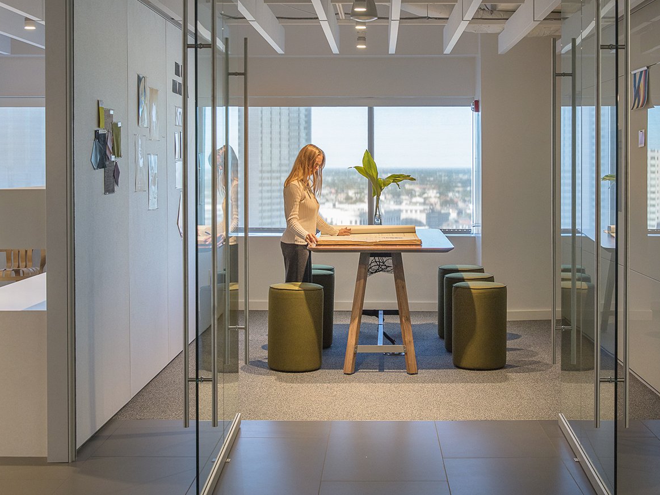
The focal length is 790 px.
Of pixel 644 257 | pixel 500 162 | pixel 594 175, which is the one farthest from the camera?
pixel 500 162

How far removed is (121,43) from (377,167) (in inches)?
161

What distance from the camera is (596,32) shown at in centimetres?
346

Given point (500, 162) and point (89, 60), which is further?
point (500, 162)

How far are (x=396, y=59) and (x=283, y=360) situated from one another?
4028mm

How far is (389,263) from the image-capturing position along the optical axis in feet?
21.6

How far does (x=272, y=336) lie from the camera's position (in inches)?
244

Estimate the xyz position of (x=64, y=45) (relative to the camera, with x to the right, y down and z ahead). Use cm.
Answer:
(-133, -102, 406)

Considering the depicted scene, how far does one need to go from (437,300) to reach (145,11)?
416 centimetres

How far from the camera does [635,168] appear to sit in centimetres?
527

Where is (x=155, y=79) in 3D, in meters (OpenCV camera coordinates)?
(-1.32, -1.28, 6.11)

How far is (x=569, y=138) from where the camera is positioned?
4124mm

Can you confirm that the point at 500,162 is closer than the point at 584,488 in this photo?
No

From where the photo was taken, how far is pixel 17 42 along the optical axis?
882cm

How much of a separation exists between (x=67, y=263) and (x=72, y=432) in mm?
881

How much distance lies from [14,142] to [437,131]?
191 inches

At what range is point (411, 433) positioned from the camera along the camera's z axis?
4570 mm

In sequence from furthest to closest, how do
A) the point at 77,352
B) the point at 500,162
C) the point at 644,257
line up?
the point at 500,162, the point at 644,257, the point at 77,352

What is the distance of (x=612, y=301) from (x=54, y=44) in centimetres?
295

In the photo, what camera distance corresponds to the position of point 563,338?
4.22 metres

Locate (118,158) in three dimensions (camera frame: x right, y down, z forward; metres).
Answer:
(-1.31, -0.56, 5.05)

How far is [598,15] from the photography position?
338 cm
